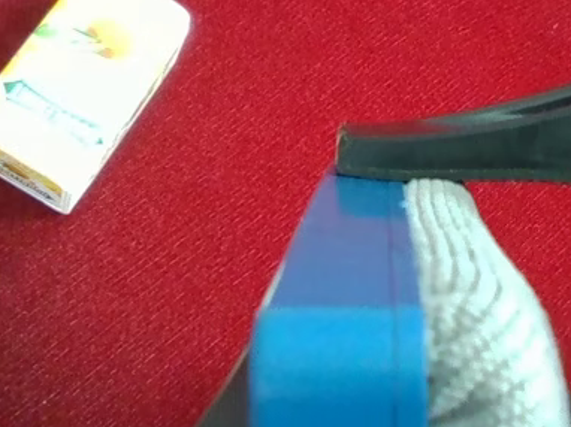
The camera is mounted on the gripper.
**Question:** How far does the camera sit from the small white printed carton at pixel (79, 79)?
[a] 12.4 inches
[b] 5.8 inches
**Answer:** a

**Question:** Does the surface at (268, 54) appear deeper in the image than the surface at (441, 354)?
[a] No
[b] Yes
**Answer:** b

**Question:** Which lies at a shorter distance from the camera: the surface at (129, 369) or the surface at (477, 27)?
[a] the surface at (129, 369)
[b] the surface at (477, 27)
**Answer:** a

**Question:** Is the surface at (286, 45) in excess of 8 inches from the lens?
[a] Yes
[b] No
**Answer:** a

